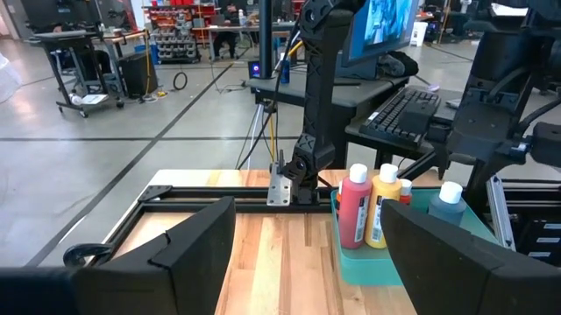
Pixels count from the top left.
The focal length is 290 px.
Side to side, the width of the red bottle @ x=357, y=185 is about 45 mm.
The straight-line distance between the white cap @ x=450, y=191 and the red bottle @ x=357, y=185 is 136 mm.
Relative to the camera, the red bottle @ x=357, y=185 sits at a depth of 470 mm.
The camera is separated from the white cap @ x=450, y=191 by 414 mm.
